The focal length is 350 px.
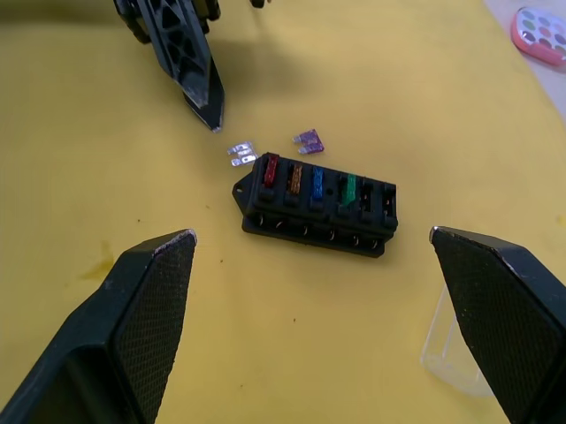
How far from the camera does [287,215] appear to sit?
0.665 feet

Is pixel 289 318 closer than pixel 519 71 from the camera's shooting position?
Yes

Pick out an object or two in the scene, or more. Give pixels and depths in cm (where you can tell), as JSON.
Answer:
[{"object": "clear grey fuse", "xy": [240, 154]}, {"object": "purple fuse", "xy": [309, 140], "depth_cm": 25.6}]

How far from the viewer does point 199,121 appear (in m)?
0.242

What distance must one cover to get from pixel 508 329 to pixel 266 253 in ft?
0.521

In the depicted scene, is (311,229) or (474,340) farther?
(311,229)

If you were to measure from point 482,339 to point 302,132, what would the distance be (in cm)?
20.4

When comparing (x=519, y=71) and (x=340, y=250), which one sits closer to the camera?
(x=340, y=250)

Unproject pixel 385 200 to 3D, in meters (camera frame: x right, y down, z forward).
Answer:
(0.063, -0.005, 0.224)

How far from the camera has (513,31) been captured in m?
0.438

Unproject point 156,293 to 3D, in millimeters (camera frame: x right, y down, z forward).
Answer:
(-27, 18, 73)

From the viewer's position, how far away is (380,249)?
0.224m

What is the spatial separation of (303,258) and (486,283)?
5.95 inches

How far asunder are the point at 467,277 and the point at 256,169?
0.465ft

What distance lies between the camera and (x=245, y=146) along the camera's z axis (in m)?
0.242

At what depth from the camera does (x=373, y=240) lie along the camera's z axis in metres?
0.222

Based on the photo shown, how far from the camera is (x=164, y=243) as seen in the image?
83 millimetres

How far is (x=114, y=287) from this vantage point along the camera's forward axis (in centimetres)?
6.5
